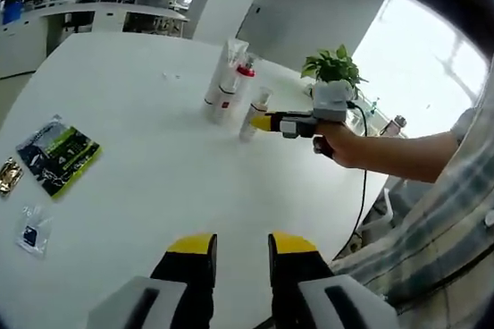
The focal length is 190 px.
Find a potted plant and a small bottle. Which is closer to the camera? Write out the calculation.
Potted plant: at (330, 66), depth ≈ 89.1 cm
Small bottle: at (258, 108), depth ≈ 36.9 cm
Compare the depths: 36.9 < 89.1
Closer to the camera: small bottle
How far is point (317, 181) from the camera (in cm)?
41.9
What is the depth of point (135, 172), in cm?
24.4
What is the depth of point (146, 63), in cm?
51.1
